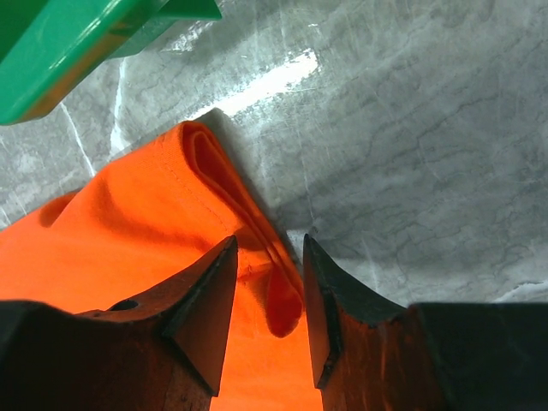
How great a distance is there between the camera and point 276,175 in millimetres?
141

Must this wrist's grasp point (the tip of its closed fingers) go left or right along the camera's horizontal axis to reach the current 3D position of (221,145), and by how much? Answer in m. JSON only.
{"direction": "left", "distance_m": 0.020}

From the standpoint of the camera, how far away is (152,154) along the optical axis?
0.141 meters

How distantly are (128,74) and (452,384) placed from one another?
6.21 inches

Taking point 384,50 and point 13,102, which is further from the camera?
point 384,50

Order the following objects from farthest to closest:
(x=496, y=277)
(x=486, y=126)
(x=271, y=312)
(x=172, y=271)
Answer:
(x=172, y=271) > (x=271, y=312) > (x=496, y=277) > (x=486, y=126)

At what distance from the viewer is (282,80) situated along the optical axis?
12.3 centimetres

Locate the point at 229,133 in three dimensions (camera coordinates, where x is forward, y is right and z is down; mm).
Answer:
(140, -21, -29)

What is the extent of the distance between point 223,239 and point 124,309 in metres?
0.083

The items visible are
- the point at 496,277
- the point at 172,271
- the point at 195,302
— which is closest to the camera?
the point at 195,302

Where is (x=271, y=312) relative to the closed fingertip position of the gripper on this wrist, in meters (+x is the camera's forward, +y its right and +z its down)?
(0.004, 0.001, 0.031)

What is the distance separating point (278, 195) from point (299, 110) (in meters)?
0.038

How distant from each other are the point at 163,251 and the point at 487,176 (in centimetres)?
14.6

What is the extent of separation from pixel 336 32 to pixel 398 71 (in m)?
0.024

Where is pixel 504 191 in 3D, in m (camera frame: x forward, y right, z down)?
(0.113, 0.076, -0.004)

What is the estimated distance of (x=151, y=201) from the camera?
15.9cm

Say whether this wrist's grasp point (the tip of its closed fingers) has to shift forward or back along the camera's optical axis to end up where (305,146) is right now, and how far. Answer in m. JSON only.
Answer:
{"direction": "back", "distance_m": 0.018}

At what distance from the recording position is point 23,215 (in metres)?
0.221

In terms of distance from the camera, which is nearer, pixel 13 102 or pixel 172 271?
pixel 13 102

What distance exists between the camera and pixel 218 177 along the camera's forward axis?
0.467 ft

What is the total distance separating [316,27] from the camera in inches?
4.36

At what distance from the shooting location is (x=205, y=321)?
9.3 cm

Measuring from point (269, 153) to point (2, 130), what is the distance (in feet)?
0.541

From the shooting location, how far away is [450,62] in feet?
0.334

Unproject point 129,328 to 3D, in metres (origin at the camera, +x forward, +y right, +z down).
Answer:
(0.049, -0.022, 0.018)

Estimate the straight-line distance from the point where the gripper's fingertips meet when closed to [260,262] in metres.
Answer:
0.009

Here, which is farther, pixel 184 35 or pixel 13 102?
pixel 184 35
